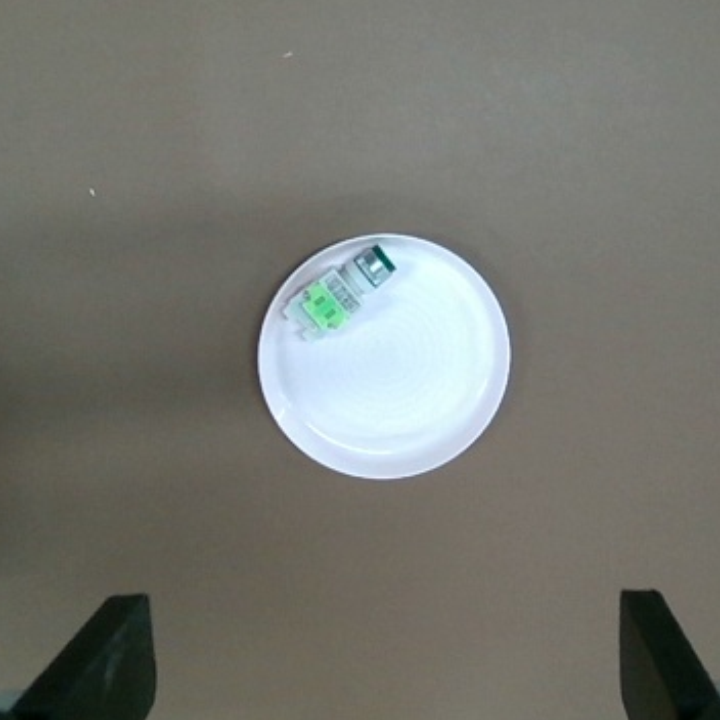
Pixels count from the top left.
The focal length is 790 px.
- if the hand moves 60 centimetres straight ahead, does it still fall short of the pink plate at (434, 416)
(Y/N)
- N.
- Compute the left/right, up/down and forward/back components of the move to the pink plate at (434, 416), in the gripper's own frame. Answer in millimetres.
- Right by 12 millimetres / down by 68 millimetres / forward by 437 millimetres.
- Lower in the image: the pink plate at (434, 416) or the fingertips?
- The fingertips.
